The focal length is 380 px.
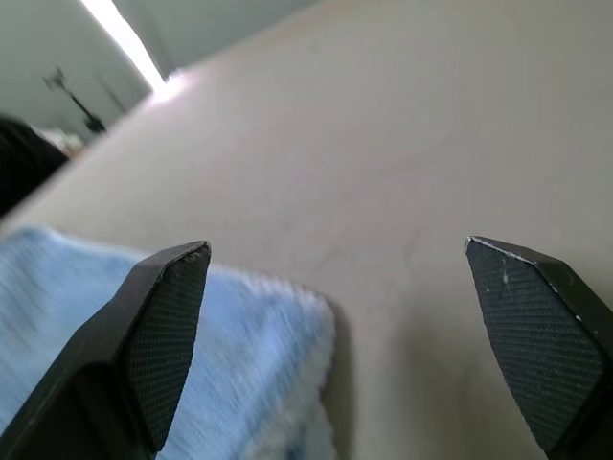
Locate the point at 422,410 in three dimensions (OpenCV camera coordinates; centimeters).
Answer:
(3.3, 4.9, 10.2)

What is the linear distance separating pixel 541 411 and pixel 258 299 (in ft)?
0.337

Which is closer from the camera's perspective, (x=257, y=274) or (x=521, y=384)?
(x=521, y=384)

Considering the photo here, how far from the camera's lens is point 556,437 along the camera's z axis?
6.6cm

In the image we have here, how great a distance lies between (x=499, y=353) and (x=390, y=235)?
0.074 meters

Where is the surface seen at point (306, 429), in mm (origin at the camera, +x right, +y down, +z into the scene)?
(2, 59, 110)

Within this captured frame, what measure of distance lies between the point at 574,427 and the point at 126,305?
0.079 metres

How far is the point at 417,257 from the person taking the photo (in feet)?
0.457

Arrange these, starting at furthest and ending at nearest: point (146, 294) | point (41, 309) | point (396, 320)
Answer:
point (41, 309), point (396, 320), point (146, 294)

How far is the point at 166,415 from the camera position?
7.2 centimetres

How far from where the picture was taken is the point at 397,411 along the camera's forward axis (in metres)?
0.106

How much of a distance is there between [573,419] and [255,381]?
8.9cm

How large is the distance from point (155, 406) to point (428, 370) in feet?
0.248

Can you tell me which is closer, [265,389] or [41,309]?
[265,389]

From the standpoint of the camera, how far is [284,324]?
0.136 m

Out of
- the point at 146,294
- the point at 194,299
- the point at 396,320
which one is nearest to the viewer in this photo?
the point at 146,294

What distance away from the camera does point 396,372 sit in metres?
0.114

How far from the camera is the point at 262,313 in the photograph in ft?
0.476

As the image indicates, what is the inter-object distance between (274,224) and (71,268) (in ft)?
0.537

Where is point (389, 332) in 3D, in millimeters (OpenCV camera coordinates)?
(29, 34, 124)

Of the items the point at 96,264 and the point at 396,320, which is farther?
the point at 96,264

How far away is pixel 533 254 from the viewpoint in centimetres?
7.9

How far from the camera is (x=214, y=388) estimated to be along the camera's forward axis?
13.2cm
